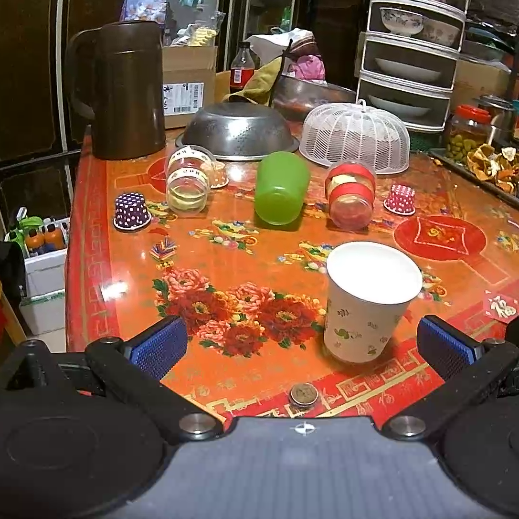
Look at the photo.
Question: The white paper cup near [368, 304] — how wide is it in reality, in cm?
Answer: I'd say 5.7 centimeters.

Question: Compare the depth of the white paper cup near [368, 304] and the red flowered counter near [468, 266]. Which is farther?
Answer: My answer is the red flowered counter.

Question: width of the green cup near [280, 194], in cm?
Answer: It's about 6.1 centimeters across.

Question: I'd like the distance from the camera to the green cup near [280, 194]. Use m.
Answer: 0.401 meters.

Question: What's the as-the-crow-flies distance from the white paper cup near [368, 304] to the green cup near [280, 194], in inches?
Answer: Roughly 8.4 inches.

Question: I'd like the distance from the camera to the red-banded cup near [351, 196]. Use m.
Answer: 0.414 meters from the camera.

